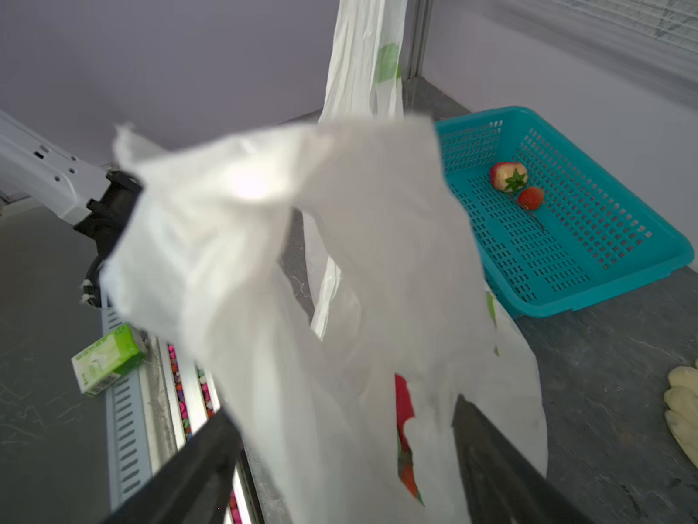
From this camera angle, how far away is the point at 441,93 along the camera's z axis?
774mm

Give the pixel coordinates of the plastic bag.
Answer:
(376, 226)

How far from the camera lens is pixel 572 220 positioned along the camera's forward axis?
49.4cm

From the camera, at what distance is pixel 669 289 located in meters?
0.459

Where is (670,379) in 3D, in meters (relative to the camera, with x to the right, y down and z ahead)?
(0.412, 0.141, 0.385)

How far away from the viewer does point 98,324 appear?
1.456ft

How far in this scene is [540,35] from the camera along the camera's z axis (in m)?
0.557

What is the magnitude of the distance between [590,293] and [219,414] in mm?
405

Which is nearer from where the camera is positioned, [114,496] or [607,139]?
[114,496]

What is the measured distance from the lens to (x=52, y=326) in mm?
442

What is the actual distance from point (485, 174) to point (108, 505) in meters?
0.736

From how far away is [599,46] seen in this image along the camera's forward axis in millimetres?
489

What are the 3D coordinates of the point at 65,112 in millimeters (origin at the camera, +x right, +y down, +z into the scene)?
(-539, -265, 543)

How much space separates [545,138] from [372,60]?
1.567ft

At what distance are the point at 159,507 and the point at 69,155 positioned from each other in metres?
0.436

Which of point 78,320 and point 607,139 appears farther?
point 607,139

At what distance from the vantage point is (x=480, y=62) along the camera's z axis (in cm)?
68.3

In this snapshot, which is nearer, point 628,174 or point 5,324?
point 5,324
